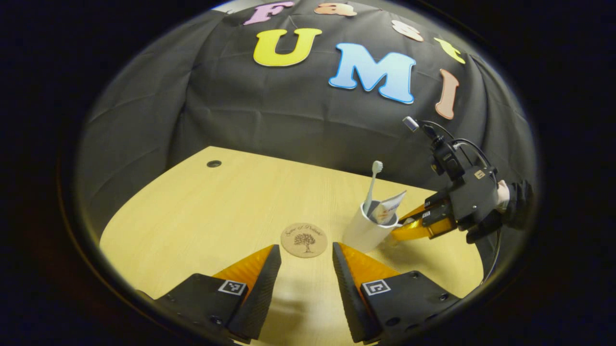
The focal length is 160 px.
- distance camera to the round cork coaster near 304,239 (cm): 30.5
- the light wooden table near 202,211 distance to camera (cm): 31.2
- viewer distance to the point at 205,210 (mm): 320
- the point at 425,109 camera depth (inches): 22.0
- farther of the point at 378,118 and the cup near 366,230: point at 378,118
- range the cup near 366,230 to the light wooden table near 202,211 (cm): 39.0
